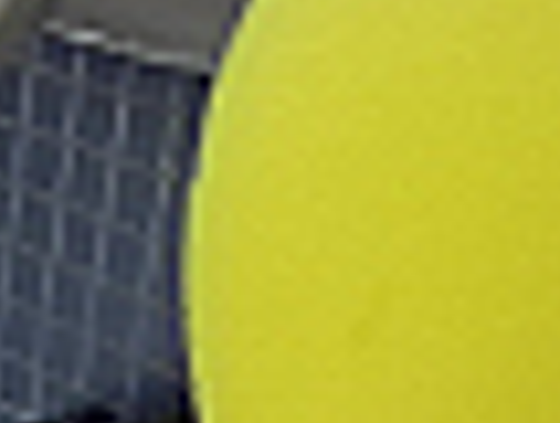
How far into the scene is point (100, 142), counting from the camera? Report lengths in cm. 81.2
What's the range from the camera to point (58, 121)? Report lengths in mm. 836
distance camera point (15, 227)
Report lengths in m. 0.878
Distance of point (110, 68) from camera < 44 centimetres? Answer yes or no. no
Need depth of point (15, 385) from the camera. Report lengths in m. 0.901
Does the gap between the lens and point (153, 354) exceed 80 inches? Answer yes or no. no
